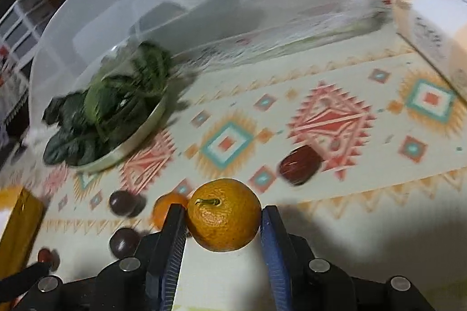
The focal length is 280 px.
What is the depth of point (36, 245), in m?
0.265
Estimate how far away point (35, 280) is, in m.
0.163
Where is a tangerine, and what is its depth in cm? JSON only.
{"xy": [224, 214], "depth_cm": 10.8}
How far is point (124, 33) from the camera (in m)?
0.488
